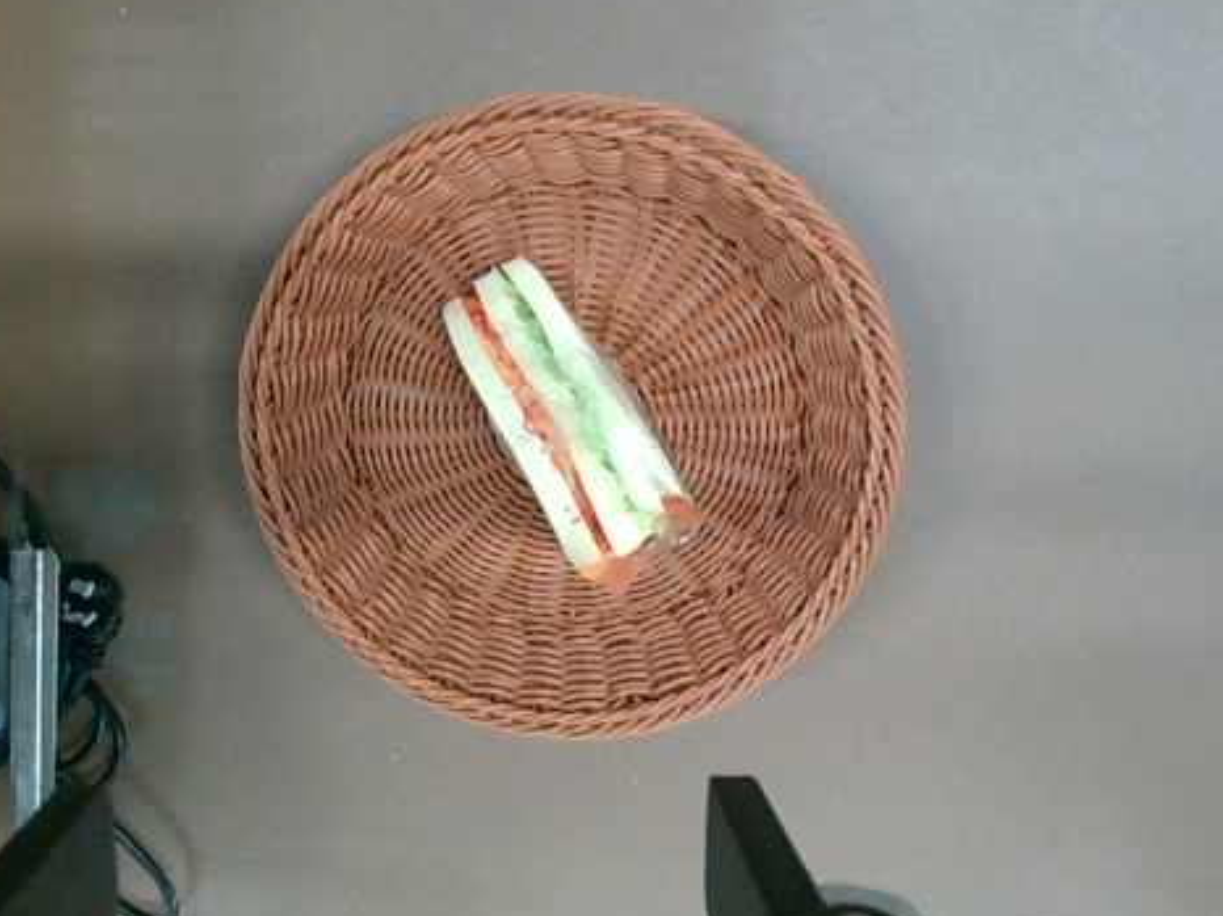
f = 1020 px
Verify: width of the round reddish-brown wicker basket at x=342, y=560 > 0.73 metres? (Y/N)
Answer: N
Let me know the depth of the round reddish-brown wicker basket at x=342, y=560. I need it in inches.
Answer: I'd say 19.4 inches.
